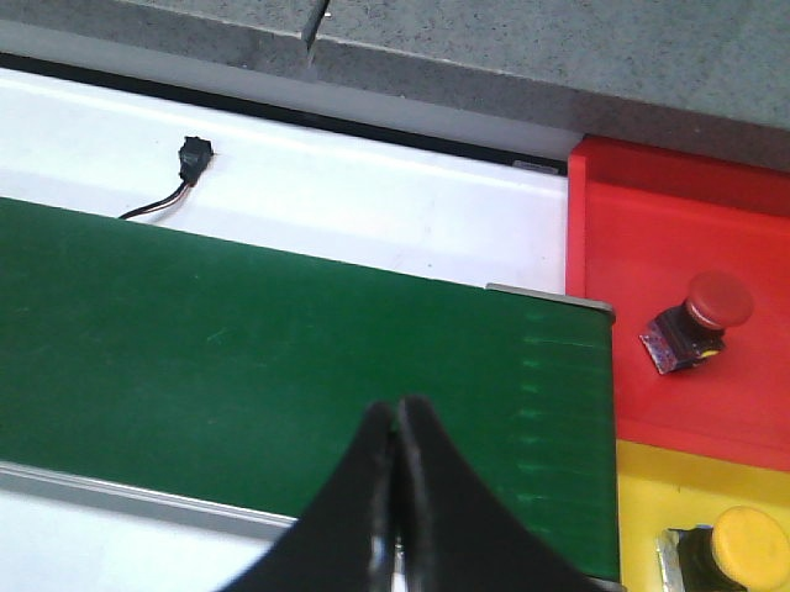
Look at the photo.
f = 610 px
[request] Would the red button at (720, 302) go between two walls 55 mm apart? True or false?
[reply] true
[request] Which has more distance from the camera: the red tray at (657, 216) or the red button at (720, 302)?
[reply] the red tray
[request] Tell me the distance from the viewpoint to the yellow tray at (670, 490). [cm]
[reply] about 38 cm
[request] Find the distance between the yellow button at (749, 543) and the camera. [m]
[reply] about 0.29 m
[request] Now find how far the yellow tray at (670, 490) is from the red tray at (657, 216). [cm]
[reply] about 22 cm
